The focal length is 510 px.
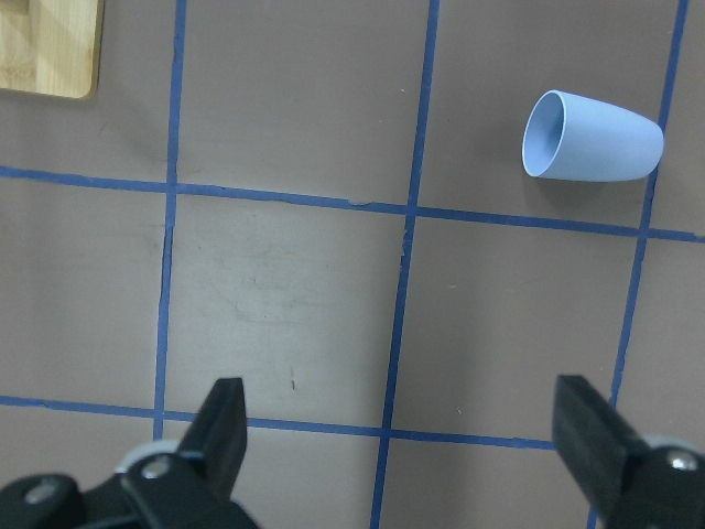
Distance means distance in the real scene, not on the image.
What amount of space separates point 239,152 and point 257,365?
0.189 metres

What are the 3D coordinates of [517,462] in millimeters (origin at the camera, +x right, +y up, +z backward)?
(161, -194, -507)

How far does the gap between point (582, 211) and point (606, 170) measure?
0.192 feet

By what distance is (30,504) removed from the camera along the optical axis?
89 millimetres

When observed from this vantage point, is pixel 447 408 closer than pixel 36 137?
No

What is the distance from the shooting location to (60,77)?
1.367 ft

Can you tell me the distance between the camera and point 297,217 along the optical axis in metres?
0.454

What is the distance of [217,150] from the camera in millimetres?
439

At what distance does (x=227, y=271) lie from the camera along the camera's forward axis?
45.1 cm

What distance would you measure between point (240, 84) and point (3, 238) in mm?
235

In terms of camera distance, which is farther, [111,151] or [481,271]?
[481,271]

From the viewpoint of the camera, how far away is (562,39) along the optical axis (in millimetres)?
473

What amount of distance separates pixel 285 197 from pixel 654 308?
1.250ft

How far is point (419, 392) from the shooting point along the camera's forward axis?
48.7cm

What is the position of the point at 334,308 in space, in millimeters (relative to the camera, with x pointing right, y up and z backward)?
(-19, -38, -467)

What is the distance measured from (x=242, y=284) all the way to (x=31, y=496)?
36.5cm

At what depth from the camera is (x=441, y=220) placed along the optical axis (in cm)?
47.3

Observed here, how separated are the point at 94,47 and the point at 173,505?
1.442 ft

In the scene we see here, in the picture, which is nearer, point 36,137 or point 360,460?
point 36,137

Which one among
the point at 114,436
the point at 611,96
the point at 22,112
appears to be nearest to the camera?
the point at 22,112

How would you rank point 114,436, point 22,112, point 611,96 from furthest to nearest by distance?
1. point 611,96
2. point 114,436
3. point 22,112

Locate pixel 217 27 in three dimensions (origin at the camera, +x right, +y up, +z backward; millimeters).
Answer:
(-116, 202, -429)

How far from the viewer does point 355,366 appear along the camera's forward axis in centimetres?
47.5
